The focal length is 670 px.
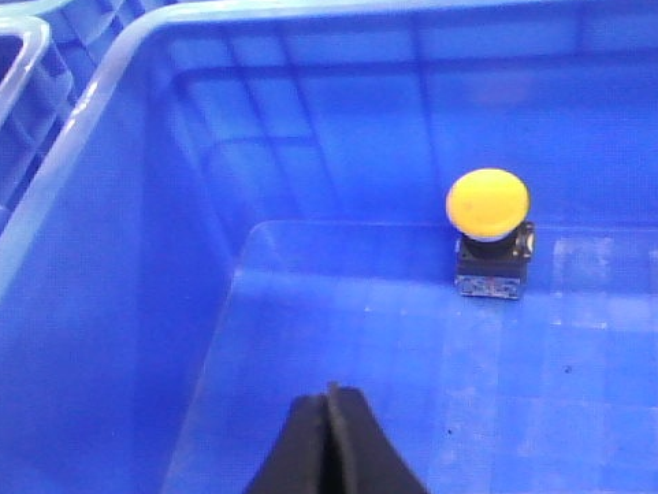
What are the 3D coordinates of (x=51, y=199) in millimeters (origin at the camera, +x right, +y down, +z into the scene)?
(-108, -19, 263)

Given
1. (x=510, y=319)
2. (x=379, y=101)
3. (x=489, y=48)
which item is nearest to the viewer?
(x=489, y=48)

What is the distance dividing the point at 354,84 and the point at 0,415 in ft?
0.672

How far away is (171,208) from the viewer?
342mm

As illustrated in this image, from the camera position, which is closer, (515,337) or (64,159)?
(64,159)

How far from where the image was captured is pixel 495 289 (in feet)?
1.167

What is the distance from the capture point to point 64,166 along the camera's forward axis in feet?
0.891

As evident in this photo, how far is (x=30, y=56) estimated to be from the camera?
328 millimetres

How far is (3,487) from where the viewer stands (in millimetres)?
238

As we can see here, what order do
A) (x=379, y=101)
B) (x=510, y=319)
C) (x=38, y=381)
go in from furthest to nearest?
(x=510, y=319)
(x=379, y=101)
(x=38, y=381)

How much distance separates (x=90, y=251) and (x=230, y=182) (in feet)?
0.410

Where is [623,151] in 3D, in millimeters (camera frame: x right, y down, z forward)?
(138, -45, 319)

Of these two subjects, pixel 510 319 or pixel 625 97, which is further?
pixel 510 319

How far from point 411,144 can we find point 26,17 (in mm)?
204

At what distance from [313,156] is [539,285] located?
14.0 cm

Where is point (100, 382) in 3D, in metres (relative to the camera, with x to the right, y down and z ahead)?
(-0.099, 0.059, 0.290)

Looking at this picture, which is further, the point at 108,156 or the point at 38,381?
the point at 108,156

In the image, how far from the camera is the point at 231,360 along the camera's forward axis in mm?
376

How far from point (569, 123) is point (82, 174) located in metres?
0.217

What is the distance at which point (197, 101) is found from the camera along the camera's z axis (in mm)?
349

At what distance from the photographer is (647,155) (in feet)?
1.045

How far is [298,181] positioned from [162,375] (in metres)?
0.134

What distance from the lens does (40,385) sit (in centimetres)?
25.5
